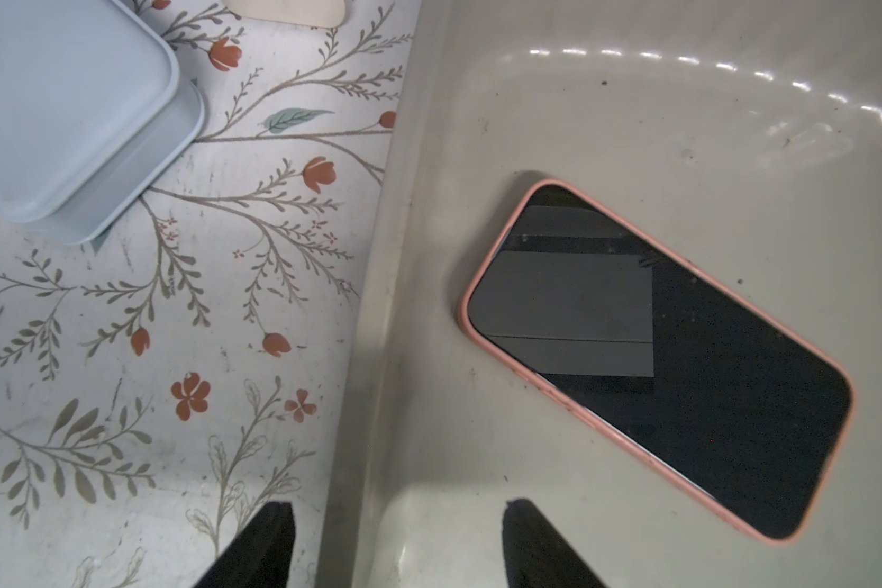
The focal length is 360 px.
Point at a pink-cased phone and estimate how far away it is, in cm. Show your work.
Pixel: (528, 376)
Edges: (611, 438), (719, 282)
Size in the image = sqrt((719 - 611)**2 + (438 - 282)**2) = 190 px
True size ~ 7.1 cm
Depth = focal length * true size / size in the image = 360 * 7.1 / 190 = 13.5 cm
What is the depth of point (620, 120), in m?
0.156
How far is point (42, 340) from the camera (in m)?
0.150
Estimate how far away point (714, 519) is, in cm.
13.3
